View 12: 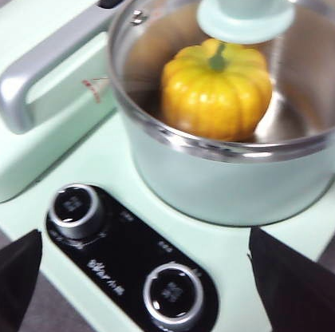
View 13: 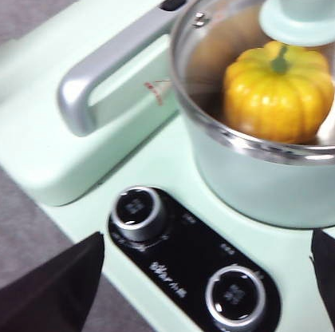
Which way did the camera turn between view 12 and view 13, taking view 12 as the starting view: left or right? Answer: left
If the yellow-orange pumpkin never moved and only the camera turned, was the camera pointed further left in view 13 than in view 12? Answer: yes
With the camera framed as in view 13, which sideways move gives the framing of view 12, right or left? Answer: right
